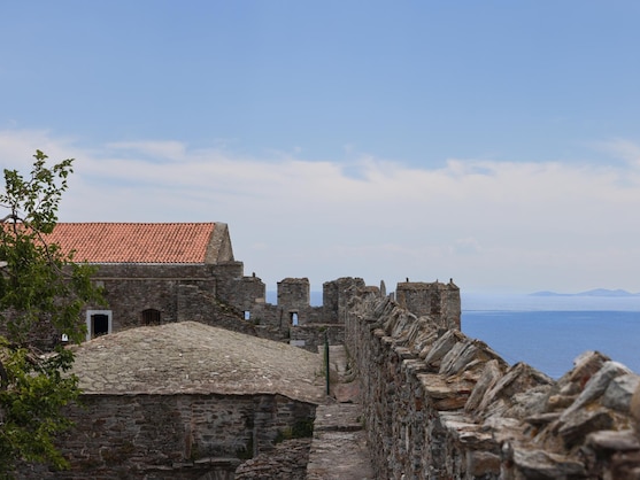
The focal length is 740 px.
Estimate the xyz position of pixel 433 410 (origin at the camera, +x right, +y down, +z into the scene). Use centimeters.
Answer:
(65, 98, 426)

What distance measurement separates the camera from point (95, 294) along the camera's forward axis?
15.1 meters

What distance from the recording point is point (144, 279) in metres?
33.3

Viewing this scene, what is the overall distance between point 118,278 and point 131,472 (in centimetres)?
1790

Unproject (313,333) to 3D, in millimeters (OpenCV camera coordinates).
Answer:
(-293, 3988, 31656)

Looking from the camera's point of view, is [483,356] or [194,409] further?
[194,409]

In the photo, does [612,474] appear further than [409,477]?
No

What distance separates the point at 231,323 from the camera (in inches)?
1267

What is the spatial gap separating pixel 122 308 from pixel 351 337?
645 inches

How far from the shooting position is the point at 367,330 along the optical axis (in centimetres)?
1180

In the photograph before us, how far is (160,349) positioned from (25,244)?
17.2 ft

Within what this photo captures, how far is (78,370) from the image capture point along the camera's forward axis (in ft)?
57.4

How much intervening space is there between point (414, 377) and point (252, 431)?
463 inches

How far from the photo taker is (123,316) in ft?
109

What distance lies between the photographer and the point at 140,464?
54.4ft

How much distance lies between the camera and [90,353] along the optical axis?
18739mm

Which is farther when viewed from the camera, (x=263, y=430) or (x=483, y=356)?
(x=263, y=430)

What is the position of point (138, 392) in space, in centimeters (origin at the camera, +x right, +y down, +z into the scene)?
(-402, 337, 1646)

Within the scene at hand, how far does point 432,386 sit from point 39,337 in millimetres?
30396

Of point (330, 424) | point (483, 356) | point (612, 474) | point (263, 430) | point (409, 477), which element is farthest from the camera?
point (263, 430)

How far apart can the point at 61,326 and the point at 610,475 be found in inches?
554

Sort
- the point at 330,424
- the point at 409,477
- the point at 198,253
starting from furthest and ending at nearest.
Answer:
1. the point at 198,253
2. the point at 330,424
3. the point at 409,477

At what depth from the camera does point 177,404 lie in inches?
646
